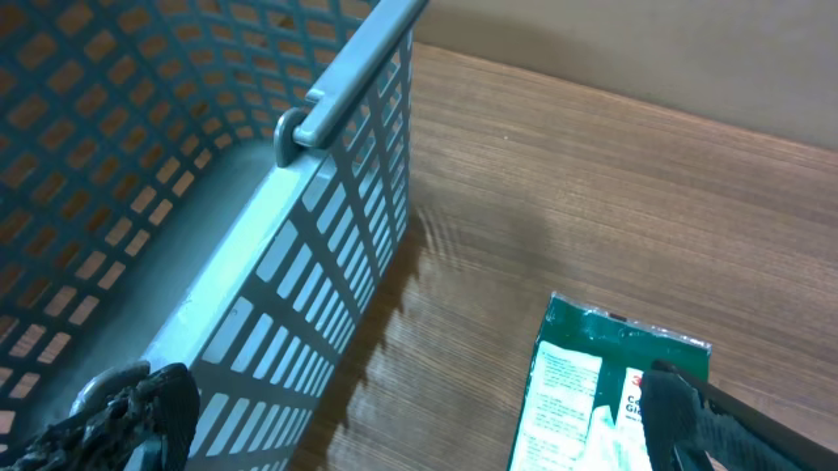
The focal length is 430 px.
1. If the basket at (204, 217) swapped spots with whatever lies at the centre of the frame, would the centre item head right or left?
left
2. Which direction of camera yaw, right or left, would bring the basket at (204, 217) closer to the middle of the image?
left
